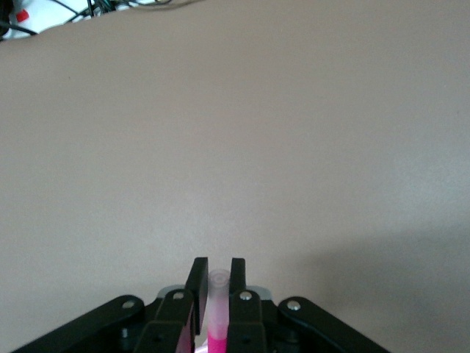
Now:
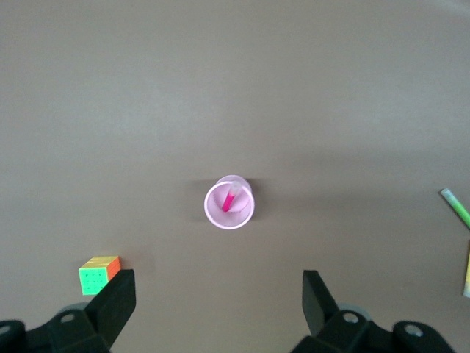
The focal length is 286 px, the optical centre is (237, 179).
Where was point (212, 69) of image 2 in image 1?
[178, 134]
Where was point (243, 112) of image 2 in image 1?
[236, 193]
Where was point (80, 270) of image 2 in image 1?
out of view
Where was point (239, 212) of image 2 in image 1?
out of view
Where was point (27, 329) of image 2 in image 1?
on the gripper
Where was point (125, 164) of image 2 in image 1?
[42, 312]
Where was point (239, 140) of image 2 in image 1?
[234, 244]
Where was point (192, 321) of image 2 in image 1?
out of view
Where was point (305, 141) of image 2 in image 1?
[361, 227]
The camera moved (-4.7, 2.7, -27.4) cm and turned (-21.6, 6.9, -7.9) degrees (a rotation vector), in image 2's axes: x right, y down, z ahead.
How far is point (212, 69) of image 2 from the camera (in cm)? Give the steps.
Same point in image 1: (178, 134)
Lens distortion: small
With the camera's turn undone = (178, 134) rotated by (21.6, -6.9, 7.9) degrees = (145, -6)
Parallax in y = -6 − 69 = -75 px
Pixels from centre = -6 − 179 = -185 px
Depth = (focal length × move down − pixels from centre × move ahead) / parallax = (286 × 2.7 − (-185) × (-27.4)) / (-75) = (772.2 − 5069) / (-75) = -4296.8 / (-75) = 57.3 cm
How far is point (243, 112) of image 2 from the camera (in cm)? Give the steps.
Same point in image 1: (236, 193)
Lens distortion: small
With the camera's turn undone = (236, 193) rotated by (21.6, -6.9, 7.9) degrees = (206, 79)
Parallax in x = 206 − 243 = -37 px
Pixels from centre = 206 − 237 = -31 px
Depth = (focal length × move right − pixels from centre × move ahead) / parallax = (286 × (-4.7) − (-31) × (-27.4)) / (-37) = (-1344.2 − 849.4) / (-37) = -2193.6 / (-37) = 59.3 cm
